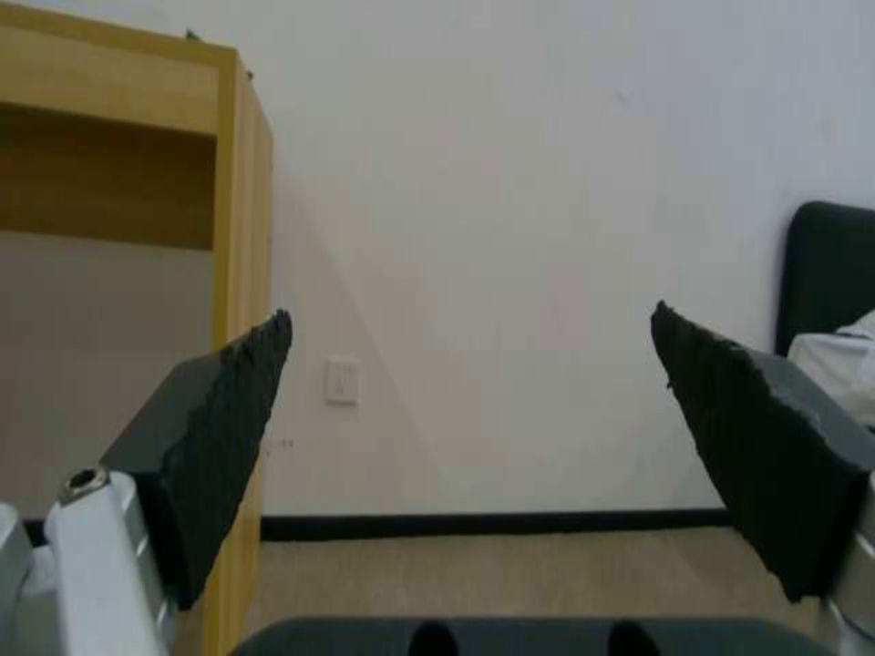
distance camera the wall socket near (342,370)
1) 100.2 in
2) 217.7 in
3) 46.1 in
3
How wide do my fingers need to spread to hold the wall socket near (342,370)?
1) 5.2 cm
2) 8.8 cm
2
